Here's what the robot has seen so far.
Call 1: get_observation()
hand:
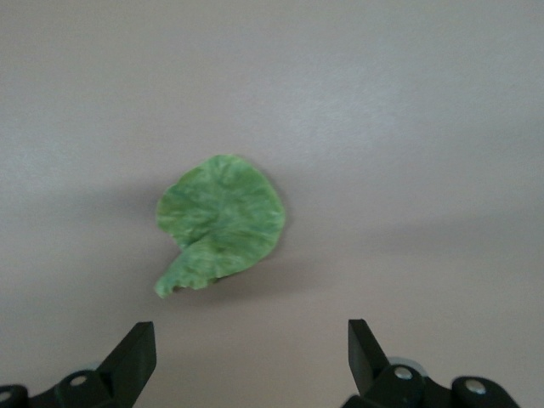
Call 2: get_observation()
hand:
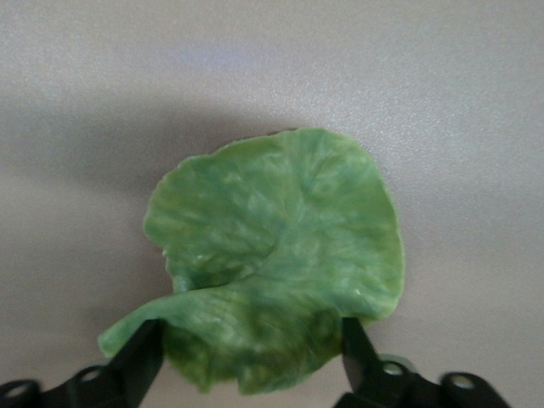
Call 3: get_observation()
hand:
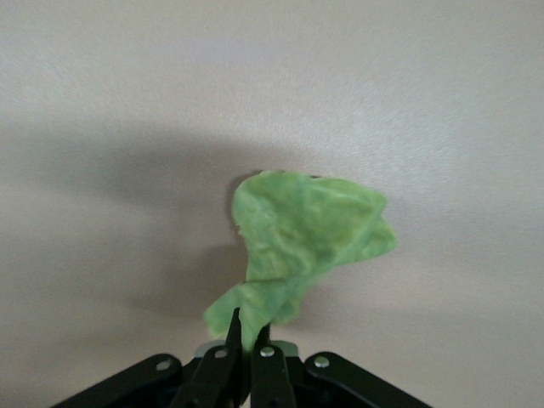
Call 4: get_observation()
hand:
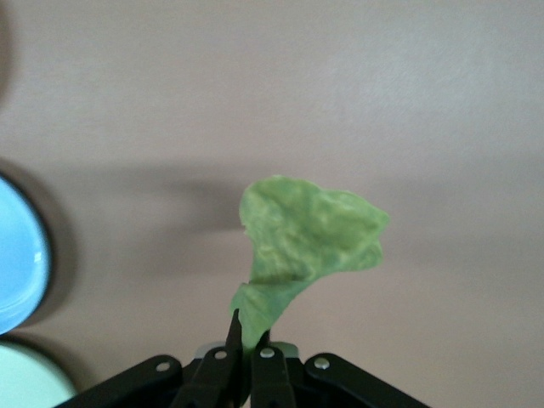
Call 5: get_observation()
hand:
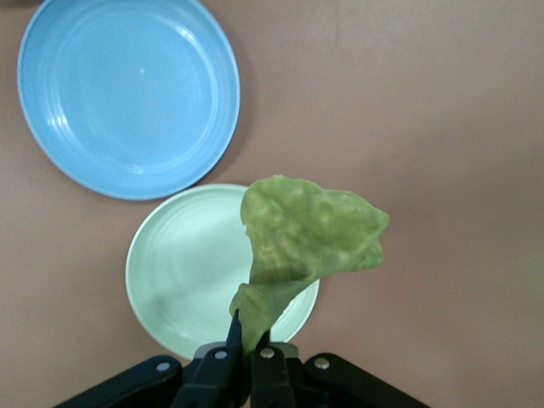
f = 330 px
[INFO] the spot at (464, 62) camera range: 32.8 cm
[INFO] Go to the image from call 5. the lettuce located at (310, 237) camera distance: 14.7 cm
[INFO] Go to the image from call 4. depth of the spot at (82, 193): 33.4 cm
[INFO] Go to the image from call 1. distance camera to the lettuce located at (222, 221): 29.7 cm
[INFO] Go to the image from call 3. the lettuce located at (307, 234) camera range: 16.9 cm
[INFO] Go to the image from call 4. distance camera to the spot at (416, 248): 33.8 cm
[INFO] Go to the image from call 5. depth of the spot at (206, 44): 30.1 cm
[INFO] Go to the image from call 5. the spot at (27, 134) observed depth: 32.6 cm
